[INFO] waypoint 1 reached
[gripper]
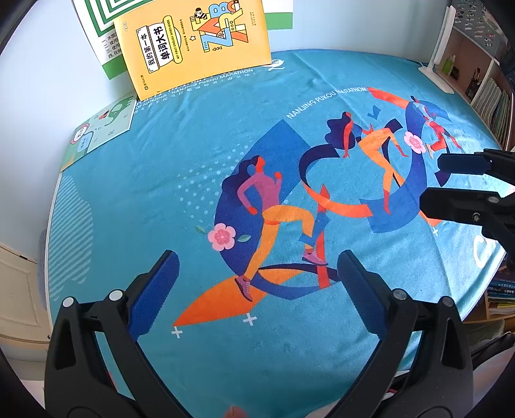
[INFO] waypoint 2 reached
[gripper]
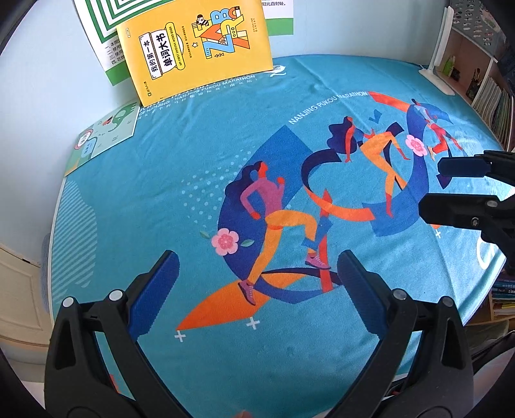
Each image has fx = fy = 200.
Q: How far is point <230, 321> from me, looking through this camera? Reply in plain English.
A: Relative to the camera, point <230, 321> sits at a depth of 17.5 cm.
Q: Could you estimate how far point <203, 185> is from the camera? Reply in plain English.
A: Point <203, 185> sits 25.6 cm from the camera.
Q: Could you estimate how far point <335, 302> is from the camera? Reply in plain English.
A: The photo places point <335, 302> at a depth of 17.5 cm.
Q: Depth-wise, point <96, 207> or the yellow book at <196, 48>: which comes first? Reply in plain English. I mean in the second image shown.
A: Depth-wise, of point <96, 207> and the yellow book at <196, 48>, the nearer is point <96, 207>.
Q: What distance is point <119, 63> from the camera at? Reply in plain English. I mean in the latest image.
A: The range from the camera to point <119, 63> is 29.9 cm.
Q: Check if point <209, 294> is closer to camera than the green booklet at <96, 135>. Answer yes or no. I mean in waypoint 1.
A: yes
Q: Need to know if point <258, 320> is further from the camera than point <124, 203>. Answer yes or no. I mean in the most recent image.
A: no
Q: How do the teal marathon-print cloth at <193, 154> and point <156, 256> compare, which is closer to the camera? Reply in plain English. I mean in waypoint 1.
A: Between the teal marathon-print cloth at <193, 154> and point <156, 256>, the one that comes first in depth is point <156, 256>.
